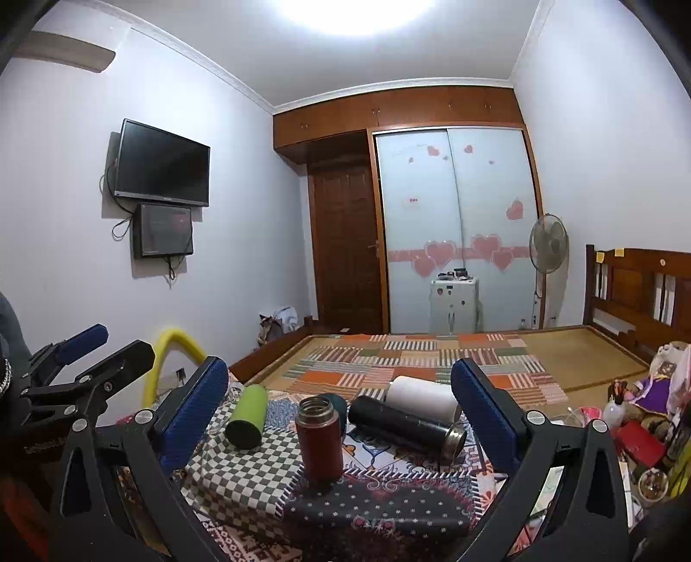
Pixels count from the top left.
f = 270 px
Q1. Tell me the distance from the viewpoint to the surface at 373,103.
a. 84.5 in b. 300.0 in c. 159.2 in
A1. a

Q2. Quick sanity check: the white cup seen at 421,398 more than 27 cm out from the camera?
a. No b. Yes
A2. b

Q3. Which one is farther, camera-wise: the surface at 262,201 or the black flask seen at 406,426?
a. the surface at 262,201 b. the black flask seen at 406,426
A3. a

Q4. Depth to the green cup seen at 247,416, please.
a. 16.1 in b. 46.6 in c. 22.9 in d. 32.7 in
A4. a

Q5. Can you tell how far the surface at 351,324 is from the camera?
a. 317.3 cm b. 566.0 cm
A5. a

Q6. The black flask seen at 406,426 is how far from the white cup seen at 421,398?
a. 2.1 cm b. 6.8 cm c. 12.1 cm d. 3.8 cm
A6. b

